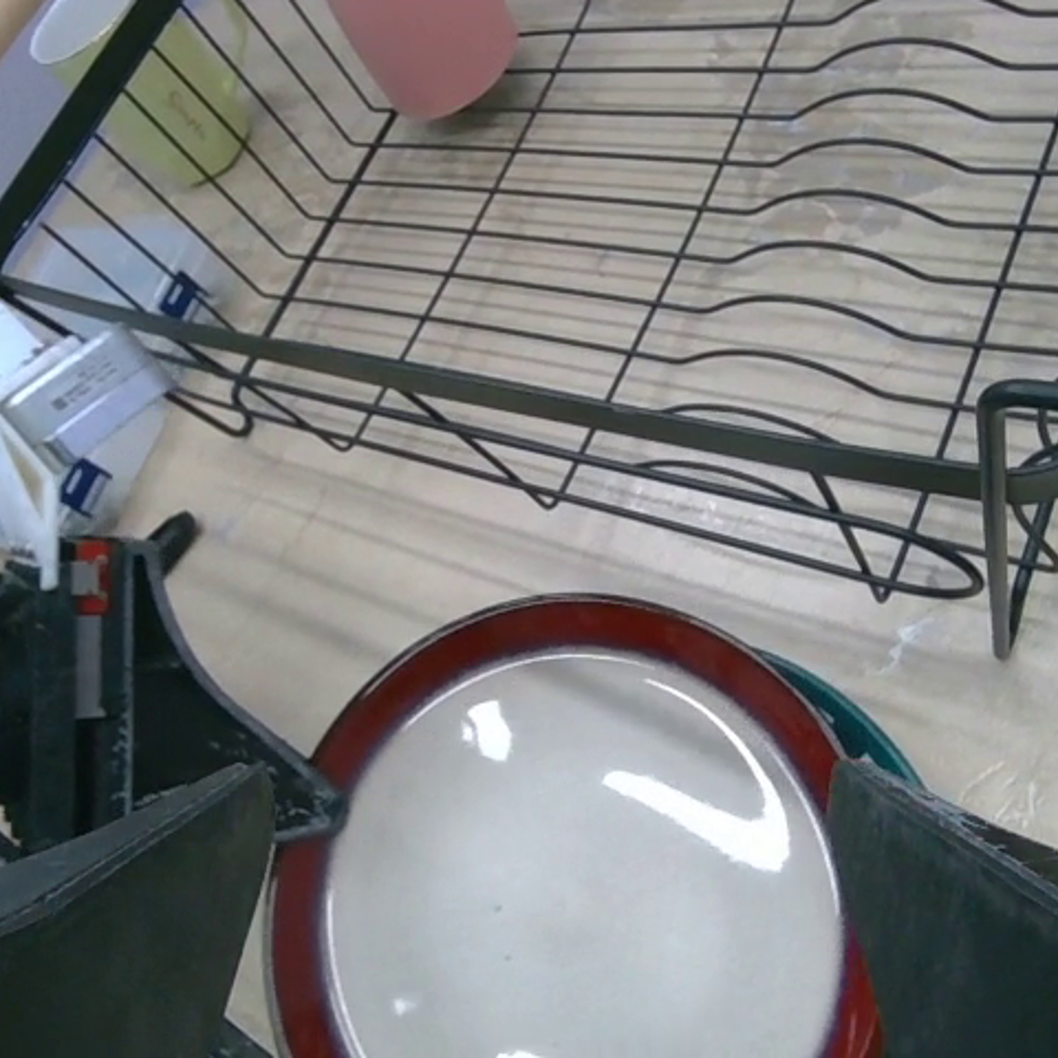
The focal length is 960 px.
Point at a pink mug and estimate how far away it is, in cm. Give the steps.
Pixel: (406, 54)
Edges: (360, 59), (510, 59)
Size in the image = 510 - 360 = 150 px
Real size ≈ 7.9 cm
Distance from the camera = focal length * real size / size in the image = 960 * 7.9 / 150 = 50.6 cm
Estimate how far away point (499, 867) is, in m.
0.329
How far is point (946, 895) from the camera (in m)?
0.101
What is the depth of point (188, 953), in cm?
11.1
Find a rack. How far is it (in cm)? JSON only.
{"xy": [737, 292], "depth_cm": 41.6}
